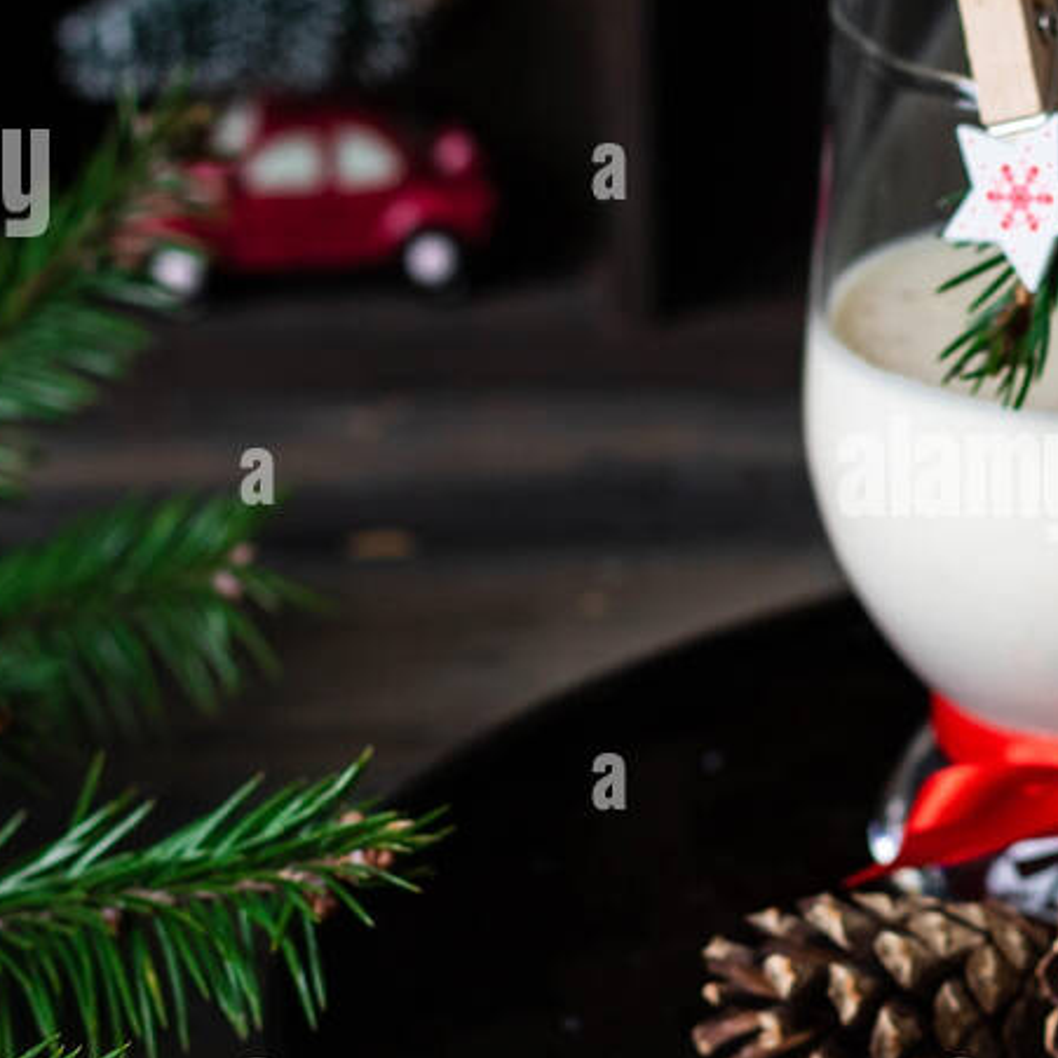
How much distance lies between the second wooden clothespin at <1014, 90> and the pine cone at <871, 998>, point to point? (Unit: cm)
I'd say 10.2 cm.
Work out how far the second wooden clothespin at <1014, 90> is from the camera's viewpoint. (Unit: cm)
I'd estimate 54.8 cm.
